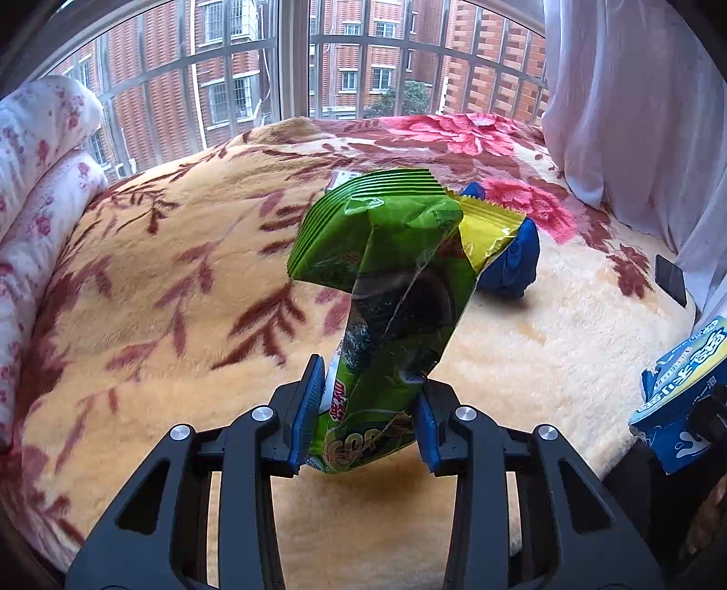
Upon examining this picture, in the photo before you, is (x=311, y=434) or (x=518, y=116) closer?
(x=311, y=434)

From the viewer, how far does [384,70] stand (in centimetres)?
54.5

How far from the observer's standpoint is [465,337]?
0.651ft

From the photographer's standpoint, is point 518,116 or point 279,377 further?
point 518,116

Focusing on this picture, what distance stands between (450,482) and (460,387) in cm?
6.2

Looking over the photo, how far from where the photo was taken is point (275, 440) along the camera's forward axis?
0.222 feet

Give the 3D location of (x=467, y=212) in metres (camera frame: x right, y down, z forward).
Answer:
(0.034, -0.028, 0.087)

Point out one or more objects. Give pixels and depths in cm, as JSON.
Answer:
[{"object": "green snack wrapper", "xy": [391, 295], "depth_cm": 7.3}]

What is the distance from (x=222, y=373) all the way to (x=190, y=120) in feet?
2.175

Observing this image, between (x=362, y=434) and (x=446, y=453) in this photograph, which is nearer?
(x=446, y=453)

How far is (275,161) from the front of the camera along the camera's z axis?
391 mm

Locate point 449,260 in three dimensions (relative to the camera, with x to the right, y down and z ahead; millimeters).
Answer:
(23, -10, 74)

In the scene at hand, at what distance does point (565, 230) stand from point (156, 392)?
53.2cm

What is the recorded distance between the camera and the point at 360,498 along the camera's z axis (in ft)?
0.381

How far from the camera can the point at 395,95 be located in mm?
607

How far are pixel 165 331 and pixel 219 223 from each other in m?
0.143

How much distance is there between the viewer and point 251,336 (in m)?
0.198

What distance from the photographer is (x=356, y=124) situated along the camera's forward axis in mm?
526
